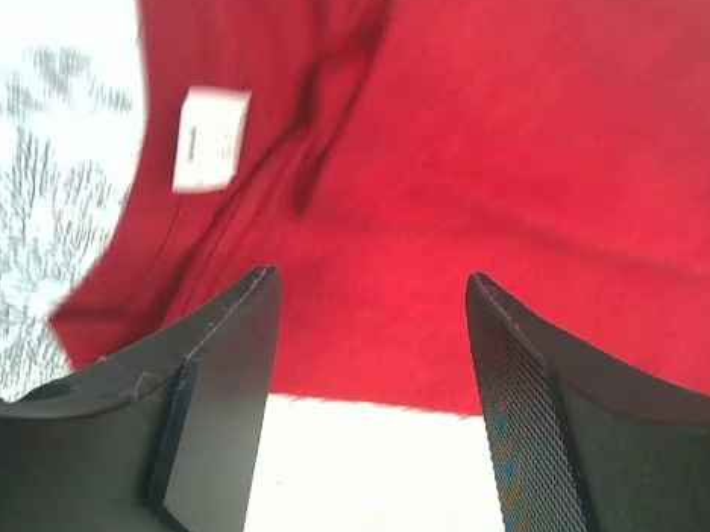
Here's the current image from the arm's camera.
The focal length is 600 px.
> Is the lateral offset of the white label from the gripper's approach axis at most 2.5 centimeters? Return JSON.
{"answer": false}
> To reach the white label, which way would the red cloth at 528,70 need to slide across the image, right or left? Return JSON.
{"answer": "left"}
